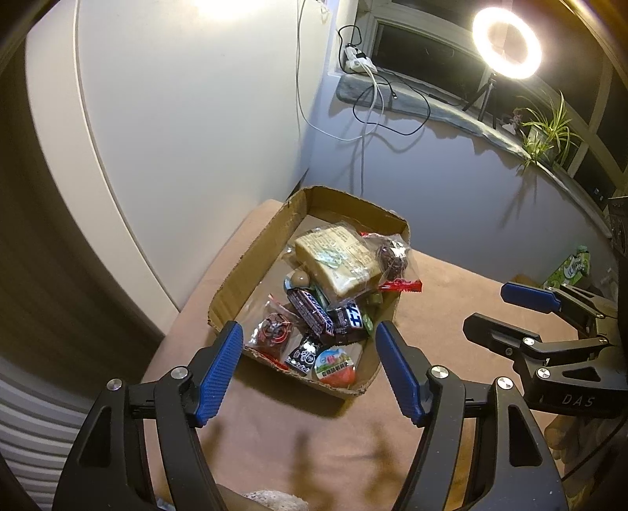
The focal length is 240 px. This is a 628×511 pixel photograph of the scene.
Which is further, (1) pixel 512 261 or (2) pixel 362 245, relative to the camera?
(1) pixel 512 261

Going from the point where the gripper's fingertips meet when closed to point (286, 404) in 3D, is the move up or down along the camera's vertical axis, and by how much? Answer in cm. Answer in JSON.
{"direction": "down", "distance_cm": 11.5}

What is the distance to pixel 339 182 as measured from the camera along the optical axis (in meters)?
0.763

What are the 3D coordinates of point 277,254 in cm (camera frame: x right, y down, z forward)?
(-4.5, -1.0, 33.4)

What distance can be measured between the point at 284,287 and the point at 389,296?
13.1 centimetres

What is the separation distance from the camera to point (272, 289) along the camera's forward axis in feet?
0.996

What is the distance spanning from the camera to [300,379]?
0.187 meters

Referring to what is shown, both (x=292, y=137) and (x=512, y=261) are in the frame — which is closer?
(x=292, y=137)

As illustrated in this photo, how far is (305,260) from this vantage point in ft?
0.993

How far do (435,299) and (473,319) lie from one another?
227 millimetres

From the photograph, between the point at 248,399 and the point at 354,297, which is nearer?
the point at 248,399

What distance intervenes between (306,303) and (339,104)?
0.581 metres

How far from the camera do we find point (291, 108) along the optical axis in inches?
16.58

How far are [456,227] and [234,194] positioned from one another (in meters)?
0.727

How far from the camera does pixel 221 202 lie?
1.033 feet

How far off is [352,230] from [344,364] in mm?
174

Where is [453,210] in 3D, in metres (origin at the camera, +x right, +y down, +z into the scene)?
(0.476, -0.166, 0.679)

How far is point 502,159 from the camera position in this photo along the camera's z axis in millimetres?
489

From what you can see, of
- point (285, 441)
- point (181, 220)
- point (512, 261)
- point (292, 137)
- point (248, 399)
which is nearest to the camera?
point (285, 441)

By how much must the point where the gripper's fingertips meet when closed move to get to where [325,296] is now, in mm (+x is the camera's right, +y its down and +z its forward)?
(18, 6, 143)

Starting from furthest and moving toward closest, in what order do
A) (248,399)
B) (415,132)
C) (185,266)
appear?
(415,132) → (185,266) → (248,399)

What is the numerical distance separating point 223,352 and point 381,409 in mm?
220

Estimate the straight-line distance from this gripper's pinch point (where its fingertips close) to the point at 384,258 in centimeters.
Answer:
15.2

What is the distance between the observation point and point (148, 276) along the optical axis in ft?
0.654

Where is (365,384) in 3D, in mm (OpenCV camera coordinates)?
(50, 109, 190)

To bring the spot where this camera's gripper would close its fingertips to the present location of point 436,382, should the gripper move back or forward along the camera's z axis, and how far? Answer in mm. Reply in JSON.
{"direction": "back", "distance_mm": 65}

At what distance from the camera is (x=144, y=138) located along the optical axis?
5.60 inches
